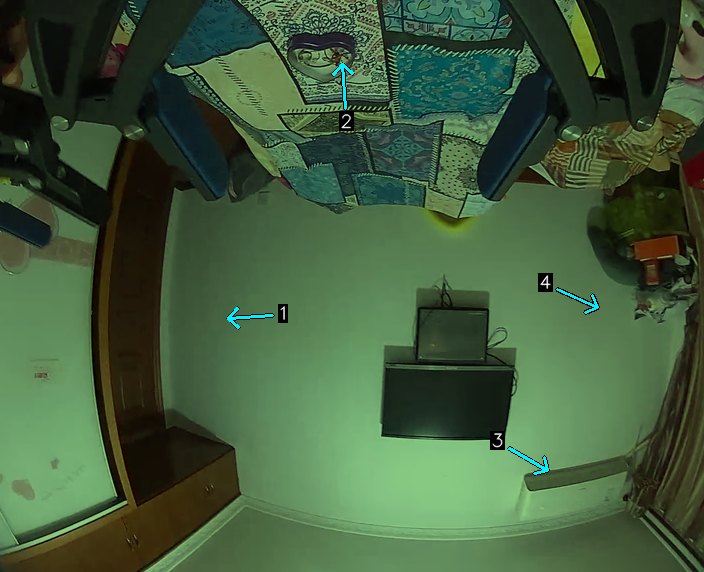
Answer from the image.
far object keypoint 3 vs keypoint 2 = keypoint 3
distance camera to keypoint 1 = 1.97 m
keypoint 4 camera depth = 1.41 m
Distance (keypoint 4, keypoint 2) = 1.88 m
